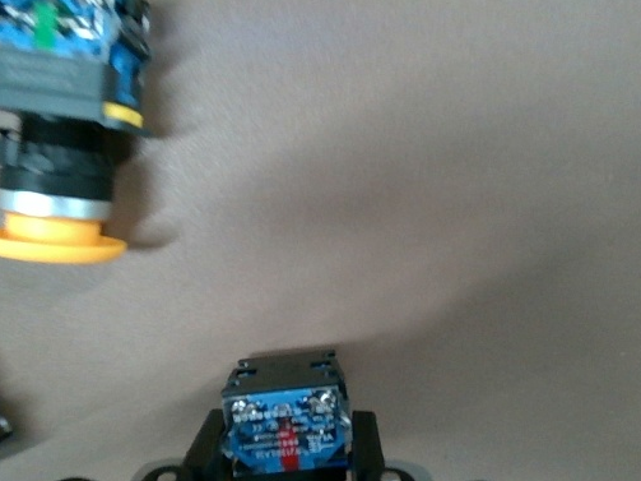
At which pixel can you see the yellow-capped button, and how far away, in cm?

(59,149), 13.0 cm

